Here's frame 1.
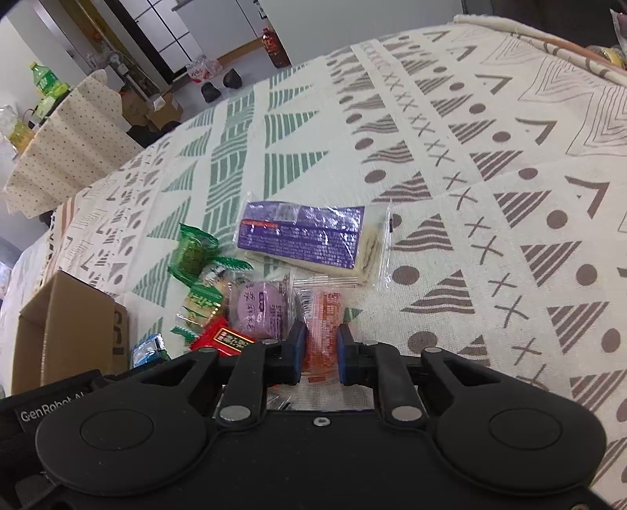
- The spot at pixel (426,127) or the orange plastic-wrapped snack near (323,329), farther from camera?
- The spot at pixel (426,127).
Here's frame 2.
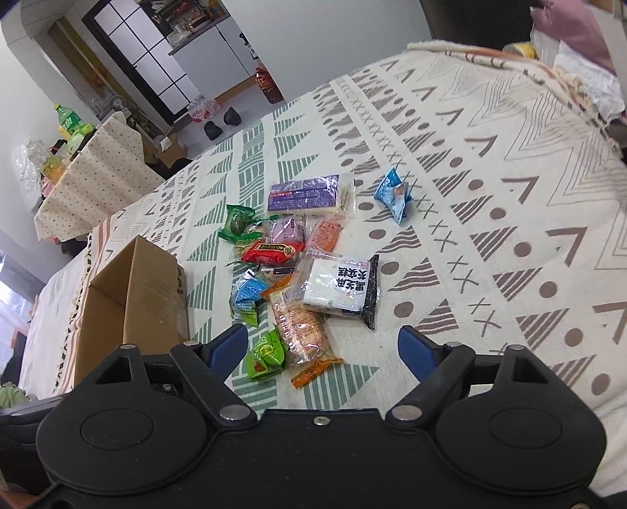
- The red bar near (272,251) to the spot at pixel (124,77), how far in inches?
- Around 138.8 in.
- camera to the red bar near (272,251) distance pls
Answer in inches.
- Around 12.3 in.
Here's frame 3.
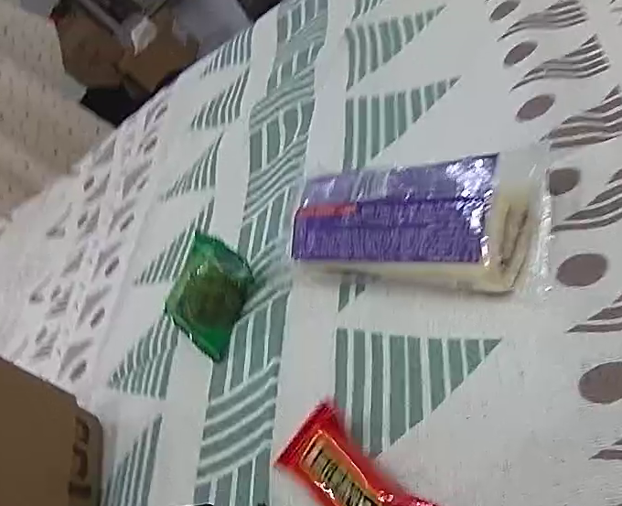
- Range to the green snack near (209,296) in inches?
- Around 13.3 in.
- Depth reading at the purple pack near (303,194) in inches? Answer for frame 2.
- Around 14.0 in.
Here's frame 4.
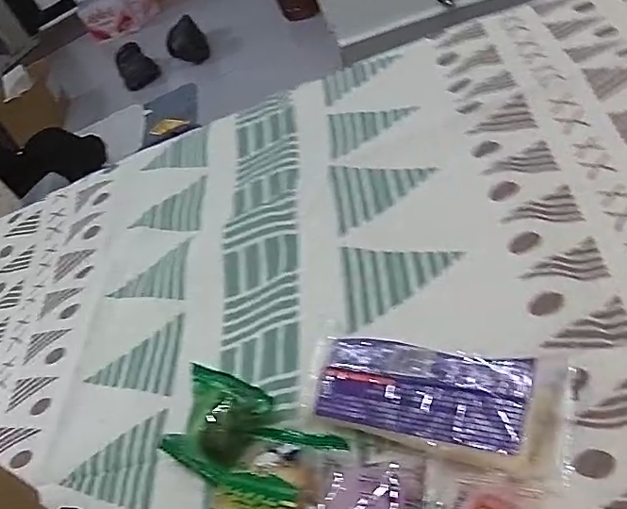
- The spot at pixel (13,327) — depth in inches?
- Around 21.4 in.
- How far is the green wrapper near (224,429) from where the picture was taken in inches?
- Around 13.2 in.
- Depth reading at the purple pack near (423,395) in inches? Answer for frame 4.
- Around 11.8 in.
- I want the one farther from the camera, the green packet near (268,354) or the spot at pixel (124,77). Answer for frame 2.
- The spot at pixel (124,77).
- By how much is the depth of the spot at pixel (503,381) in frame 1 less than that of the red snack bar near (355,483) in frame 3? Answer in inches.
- 6.0 in.
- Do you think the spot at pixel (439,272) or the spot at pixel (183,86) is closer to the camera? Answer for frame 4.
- The spot at pixel (439,272).
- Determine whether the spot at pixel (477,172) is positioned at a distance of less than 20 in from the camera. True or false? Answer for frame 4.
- True.
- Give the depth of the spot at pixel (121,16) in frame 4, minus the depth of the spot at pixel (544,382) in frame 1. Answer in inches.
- 91.9 in.
